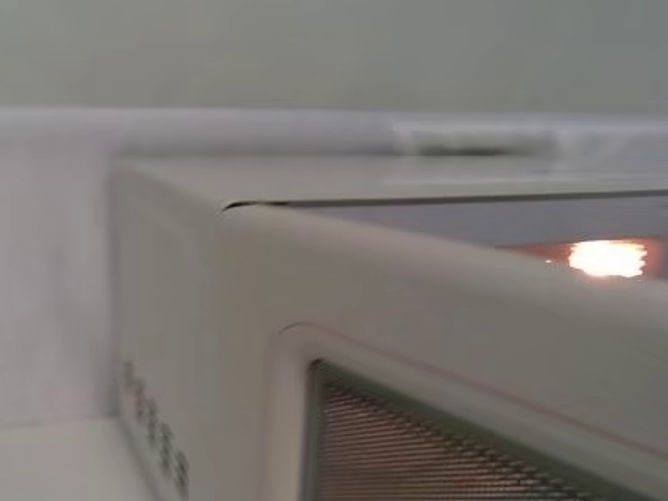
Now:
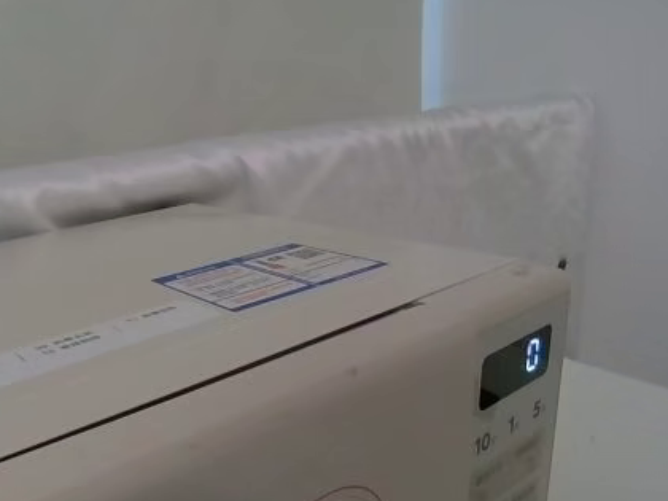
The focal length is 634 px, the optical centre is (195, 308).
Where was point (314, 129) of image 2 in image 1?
[606, 116]
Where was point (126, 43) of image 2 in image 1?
[462, 36]
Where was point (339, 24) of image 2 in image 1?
[634, 35]
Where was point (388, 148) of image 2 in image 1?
out of view
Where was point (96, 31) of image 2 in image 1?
[444, 24]
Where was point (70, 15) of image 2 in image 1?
[429, 11]
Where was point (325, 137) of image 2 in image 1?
[616, 123]
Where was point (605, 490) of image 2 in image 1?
out of view
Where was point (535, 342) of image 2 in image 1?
out of view
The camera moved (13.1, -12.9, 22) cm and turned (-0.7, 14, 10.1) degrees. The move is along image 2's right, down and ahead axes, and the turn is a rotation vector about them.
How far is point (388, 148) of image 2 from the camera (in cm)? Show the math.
In image 1: out of view, so can't triangulate
Depth ≈ 62.8 cm
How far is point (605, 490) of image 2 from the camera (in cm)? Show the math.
In image 1: out of view, so can't triangulate
Depth ≈ 52.0 cm
